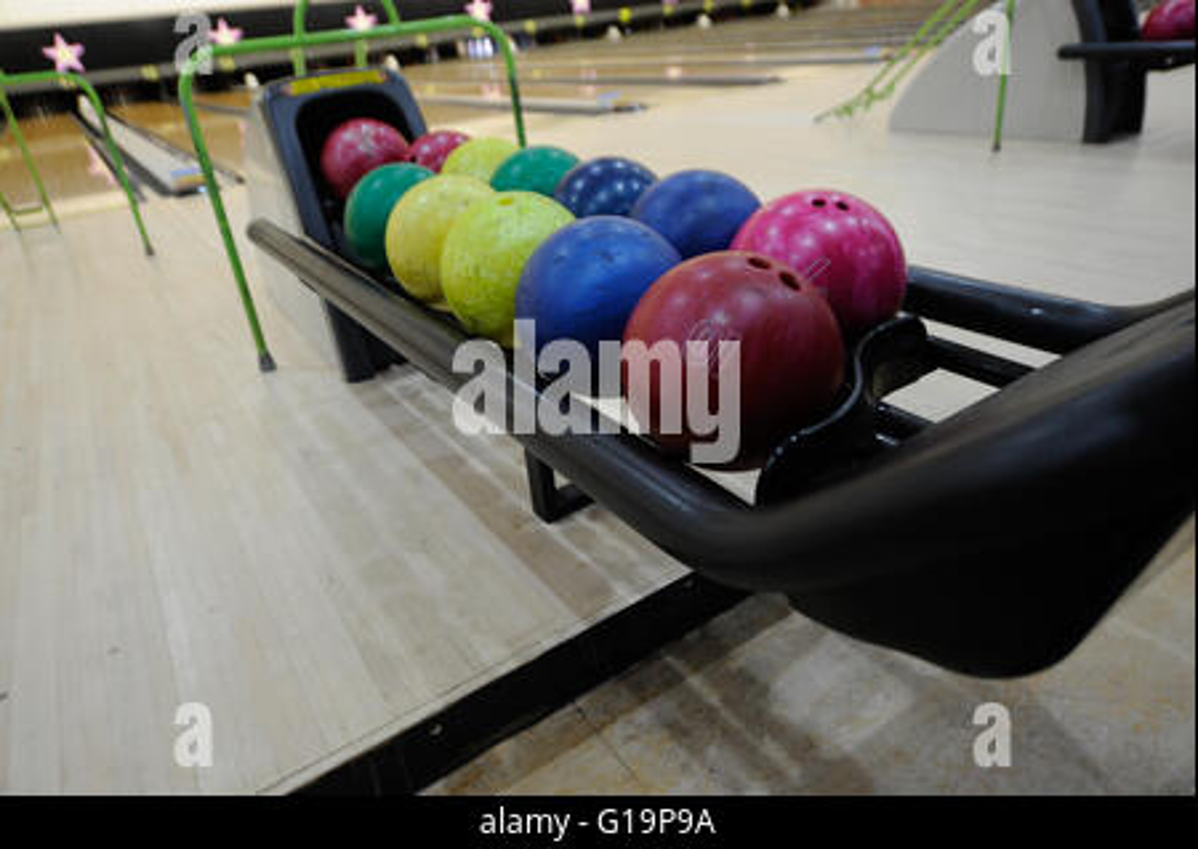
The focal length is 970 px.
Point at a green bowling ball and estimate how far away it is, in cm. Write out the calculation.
Location: (496, 259)
Endpoints: (464, 326), (528, 192)
Size in pixels = √((528 − 464)² + (326 − 192)²) = 148 px
Physical size ≈ 20.6 cm
Distance from the camera = focal length × physical size ÷ size in pixels = 970 × 20.6 ÷ 148 = 135.0 cm
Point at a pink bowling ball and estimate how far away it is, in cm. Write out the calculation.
Location: (834, 251)
Endpoints: (765, 206), (901, 299)
Size in pixels = √((901 − 765)² + (299 − 206)²) = 165 px
Physical size ≈ 20.0 cm
Distance from the camera = focal length × physical size ÷ size in pixels = 970 × 20.0 ÷ 165 = 117.6 cm
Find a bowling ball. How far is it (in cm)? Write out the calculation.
Location: (765, 352)
Endpoints: (624, 352), (842, 349)
Size in pixels = √((842 − 624)² + (352 − 349)²) = 218 px
Physical size ≈ 22.9 cm
Distance from the camera = focal length × physical size ÷ size in pixels = 970 × 22.9 ÷ 218 = 101.9 cm
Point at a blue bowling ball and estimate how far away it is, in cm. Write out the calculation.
Location: (589, 280)
Endpoints: (520, 336), (653, 232)
Size in pixels = √((653 − 520)² + (336 − 232)²) = 169 px
Physical size ≈ 21.0 cm
Distance from the camera = focal length × physical size ÷ size in pixels = 970 × 21.0 ÷ 169 = 120.5 cm
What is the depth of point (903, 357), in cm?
116.0
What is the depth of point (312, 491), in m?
1.507
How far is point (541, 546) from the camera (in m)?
1.324
